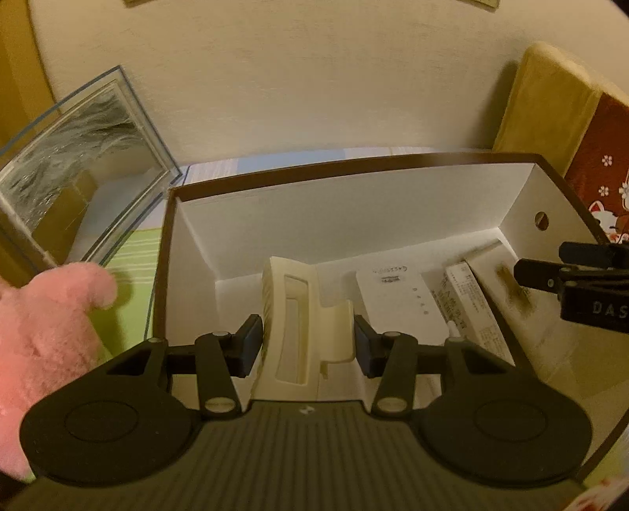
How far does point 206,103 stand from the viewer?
31.6cm

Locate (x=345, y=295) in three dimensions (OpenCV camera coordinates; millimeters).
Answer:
(34, 40, 256)

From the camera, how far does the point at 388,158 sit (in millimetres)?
196

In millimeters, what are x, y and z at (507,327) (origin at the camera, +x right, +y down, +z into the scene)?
(175, 68, 206)

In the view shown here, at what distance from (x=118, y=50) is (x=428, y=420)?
1.335 feet

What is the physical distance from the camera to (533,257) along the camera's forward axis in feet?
0.833

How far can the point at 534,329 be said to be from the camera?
0.191m

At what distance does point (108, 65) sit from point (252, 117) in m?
0.206

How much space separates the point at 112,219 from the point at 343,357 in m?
0.289

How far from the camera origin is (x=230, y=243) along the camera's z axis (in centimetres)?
22.7

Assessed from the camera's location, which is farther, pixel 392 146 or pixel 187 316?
pixel 392 146

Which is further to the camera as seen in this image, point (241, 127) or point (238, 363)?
point (241, 127)

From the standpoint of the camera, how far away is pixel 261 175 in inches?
7.32

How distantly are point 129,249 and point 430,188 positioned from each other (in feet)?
1.031

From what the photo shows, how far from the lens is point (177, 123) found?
1.072 feet

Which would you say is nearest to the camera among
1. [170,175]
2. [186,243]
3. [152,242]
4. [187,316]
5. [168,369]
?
[168,369]

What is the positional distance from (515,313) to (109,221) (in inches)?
16.35

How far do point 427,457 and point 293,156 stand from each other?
0.385 metres

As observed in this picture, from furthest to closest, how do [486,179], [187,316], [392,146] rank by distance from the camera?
[392,146] > [486,179] > [187,316]

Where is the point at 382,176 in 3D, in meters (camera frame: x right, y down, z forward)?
(0.055, -0.053, 0.204)

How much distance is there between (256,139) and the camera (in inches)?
14.57

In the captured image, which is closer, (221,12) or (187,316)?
(187,316)

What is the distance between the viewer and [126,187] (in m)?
0.286
